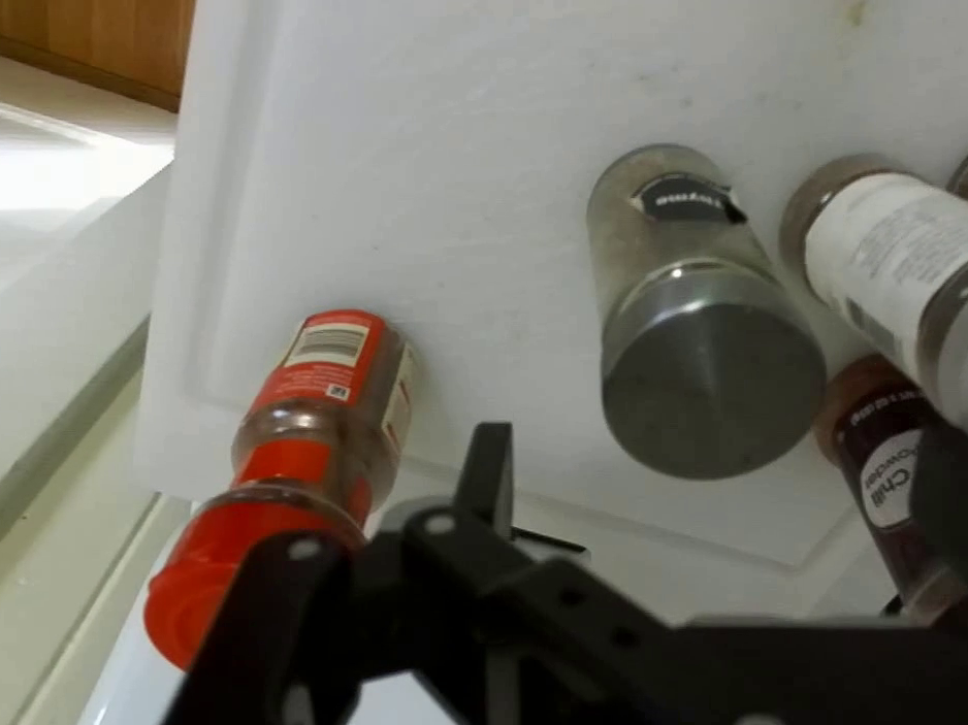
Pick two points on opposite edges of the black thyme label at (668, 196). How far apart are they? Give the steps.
Real span ~ 2.4 cm
Opposite edges: (633, 195), (733, 199)
Apparent span = sqrt((733 - 633)**2 + (199 - 195)**2) = 100 px
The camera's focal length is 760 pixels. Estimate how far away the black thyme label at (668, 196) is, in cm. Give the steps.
Depth = focal length * real span / apparent span = 760 * 2.4 / 100 = 18.2 cm
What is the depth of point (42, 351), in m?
0.474
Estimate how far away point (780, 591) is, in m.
0.330
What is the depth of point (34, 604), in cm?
36.8
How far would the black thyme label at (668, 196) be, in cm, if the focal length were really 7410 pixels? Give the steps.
Depth = focal length * real span / apparent span = 7410 * 2.4 / 100 = 177.8 cm
